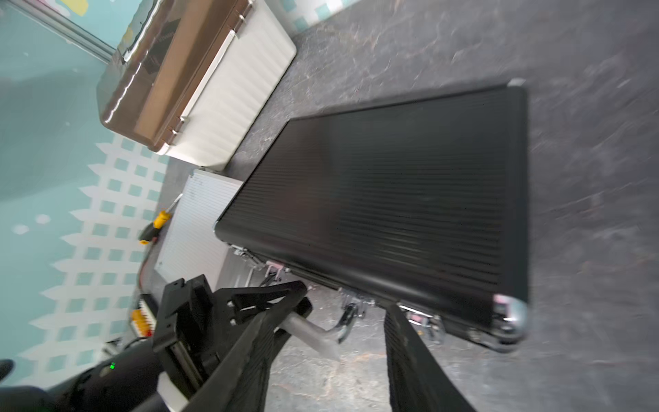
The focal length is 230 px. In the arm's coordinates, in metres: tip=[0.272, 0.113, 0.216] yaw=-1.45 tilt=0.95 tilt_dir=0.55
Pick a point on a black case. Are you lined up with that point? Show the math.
Black case: at (384, 200)
Where the gripper would land if it went straight down: (416, 309)
Error right in the image ≈ 0.004 m
Error up in the image ≈ 0.085 m
Image right, in the arm's axes = (cos(yaw), sin(yaw)) = (cos(-1.45), sin(-1.45)) = (0.121, -0.993)
Image up, in the arm's axes = (-sin(yaw), cos(yaw)) = (0.993, 0.121)
Move = error right * image right + error up * image up = 0.004 * (0.121, -0.993) + 0.085 * (0.993, 0.121) = (0.085, 0.006) m
New position = tip + move = (0.272, 0.113) + (0.085, 0.006) = (0.357, 0.119) m
Distance to move = sqrt(0.085^2 + 0.006^2) = 0.085 m
Lined up (within 0.02 m)? 0.085 >= 0.02, so no
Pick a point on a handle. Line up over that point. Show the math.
Handle: at (347, 318)
Where the gripper would land if it went straight down: (416, 309)
Error right in the image ≈ -0.028 m
Error up in the image ≈ -0.002 m
Image right, in the arm's axes = (cos(yaw), sin(yaw)) = (cos(-1.45), sin(-1.45)) = (0.121, -0.993)
Image up, in the arm's axes = (-sin(yaw), cos(yaw)) = (0.993, 0.121)
Move = error right * image right + error up * image up = -0.028 * (0.121, -0.993) + (-0.002) * (0.993, 0.121) = (-0.005, 0.028) m
New position = tip + move = (0.272, 0.113) + (-0.005, 0.028) = (0.267, 0.141) m
Distance to move = sqrt((-0.005)^2 + 0.028^2) = 0.028 m
Lined up to begin with (within 0.02 m)? 0.028 >= 0.02, so no
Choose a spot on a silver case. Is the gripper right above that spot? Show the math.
Silver case: at (192, 232)
Where the gripper would land if it went straight down: (416, 309)
Error right in the image ≈ -0.370 m
Error up in the image ≈ 0.111 m
Image right, in the arm's axes = (cos(yaw), sin(yaw)) = (cos(-1.45), sin(-1.45)) = (0.121, -0.993)
Image up, in the arm's axes = (-sin(yaw), cos(yaw)) = (0.993, 0.121)
Move = error right * image right + error up * image up = -0.370 * (0.121, -0.993) + 0.111 * (0.993, 0.121) = (0.065, 0.381) m
New position = tip + move = (0.272, 0.113) + (0.065, 0.381) = (0.337, 0.494) m
Distance to move = sqrt(0.065^2 + 0.381^2) = 0.387 m
Lined up (within 0.02 m)? 0.387 >= 0.02, so no
